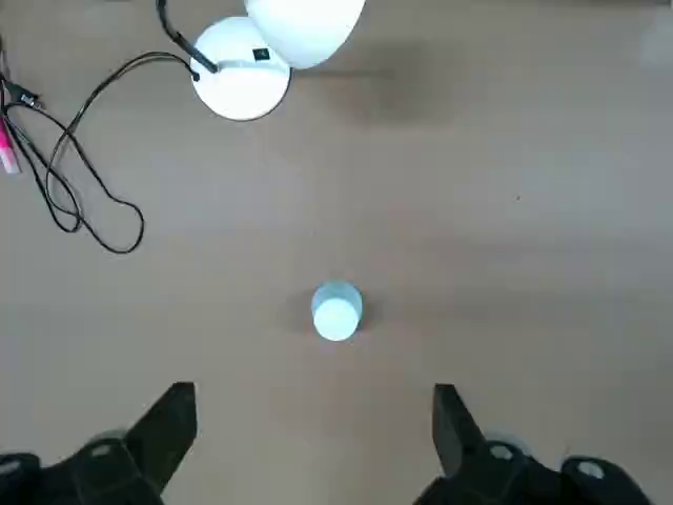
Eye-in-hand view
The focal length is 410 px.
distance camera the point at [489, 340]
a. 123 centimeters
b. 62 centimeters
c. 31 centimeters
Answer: b
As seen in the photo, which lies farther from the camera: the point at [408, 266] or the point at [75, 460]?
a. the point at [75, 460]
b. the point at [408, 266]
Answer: b
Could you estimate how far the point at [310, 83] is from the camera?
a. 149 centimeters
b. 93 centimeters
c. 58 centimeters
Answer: c
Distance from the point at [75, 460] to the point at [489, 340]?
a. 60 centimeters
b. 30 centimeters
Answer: a
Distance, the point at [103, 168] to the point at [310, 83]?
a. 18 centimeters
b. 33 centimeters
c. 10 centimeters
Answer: b
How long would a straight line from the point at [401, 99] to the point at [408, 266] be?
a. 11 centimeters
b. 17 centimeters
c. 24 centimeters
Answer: c
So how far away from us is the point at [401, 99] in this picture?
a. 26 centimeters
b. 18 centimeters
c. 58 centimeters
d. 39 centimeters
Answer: c
